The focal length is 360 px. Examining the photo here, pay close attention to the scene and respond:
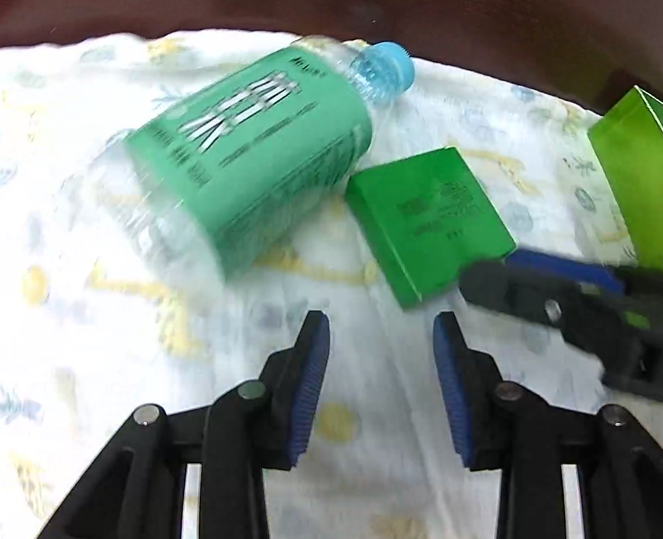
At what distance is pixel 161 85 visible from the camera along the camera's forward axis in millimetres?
160

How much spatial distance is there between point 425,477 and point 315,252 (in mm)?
103

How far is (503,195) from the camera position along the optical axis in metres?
0.186

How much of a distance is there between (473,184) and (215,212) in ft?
0.376

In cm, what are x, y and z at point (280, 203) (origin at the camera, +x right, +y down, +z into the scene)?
(-1.6, -2.0, 11.2)

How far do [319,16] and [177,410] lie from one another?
188 millimetres

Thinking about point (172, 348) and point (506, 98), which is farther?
point (506, 98)

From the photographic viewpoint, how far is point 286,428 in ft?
0.243

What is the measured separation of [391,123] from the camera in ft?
0.605

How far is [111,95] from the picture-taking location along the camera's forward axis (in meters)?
0.153

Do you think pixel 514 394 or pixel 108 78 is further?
pixel 108 78

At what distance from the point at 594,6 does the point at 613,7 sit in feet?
0.055

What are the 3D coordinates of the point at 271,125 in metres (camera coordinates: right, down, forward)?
(-0.019, -0.043, 0.103)

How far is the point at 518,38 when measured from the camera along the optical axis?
164 mm

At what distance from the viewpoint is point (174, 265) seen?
0.316ft

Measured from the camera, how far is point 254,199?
0.331 ft

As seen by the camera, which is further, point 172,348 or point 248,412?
point 172,348

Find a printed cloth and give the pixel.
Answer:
[89, 376]
